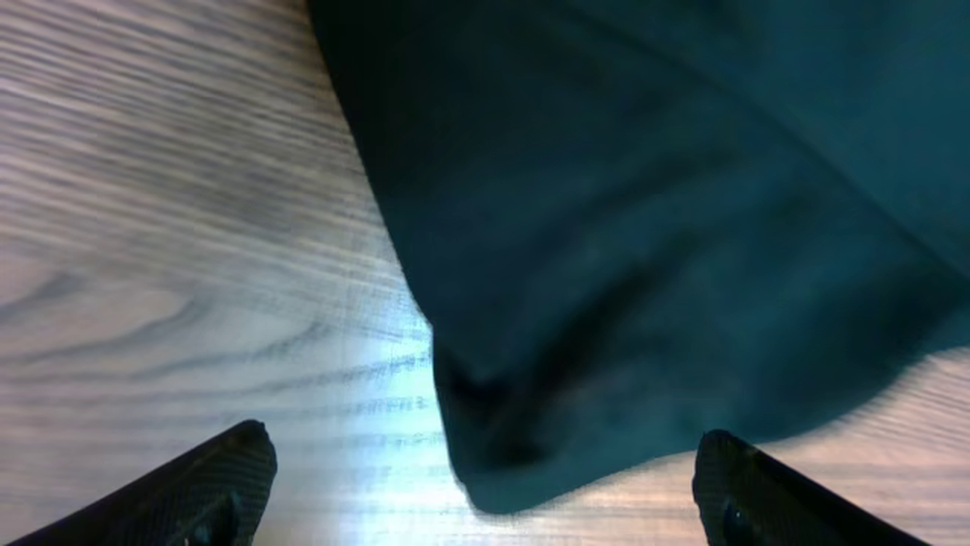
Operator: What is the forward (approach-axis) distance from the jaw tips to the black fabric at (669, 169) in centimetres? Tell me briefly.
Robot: About 5.3cm, forward only.
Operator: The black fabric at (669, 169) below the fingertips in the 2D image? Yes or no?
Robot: No.
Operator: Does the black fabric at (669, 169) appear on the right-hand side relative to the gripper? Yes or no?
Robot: Yes
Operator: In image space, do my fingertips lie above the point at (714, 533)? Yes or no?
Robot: Yes.
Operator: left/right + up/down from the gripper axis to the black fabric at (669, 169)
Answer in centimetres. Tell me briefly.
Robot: It's 4.7cm right and 4.1cm up in the gripper's frame.
